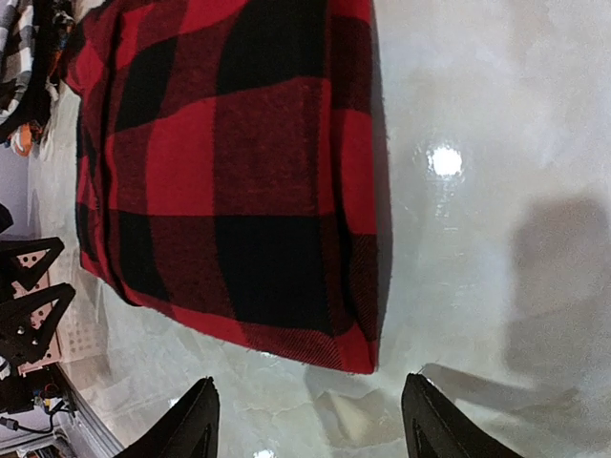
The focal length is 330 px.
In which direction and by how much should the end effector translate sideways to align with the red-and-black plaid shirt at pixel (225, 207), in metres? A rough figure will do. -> 0.03 m left
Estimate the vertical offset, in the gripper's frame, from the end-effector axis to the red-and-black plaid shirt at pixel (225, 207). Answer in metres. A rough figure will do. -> 0.05 m up
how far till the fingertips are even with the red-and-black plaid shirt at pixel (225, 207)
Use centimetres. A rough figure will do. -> 4 cm
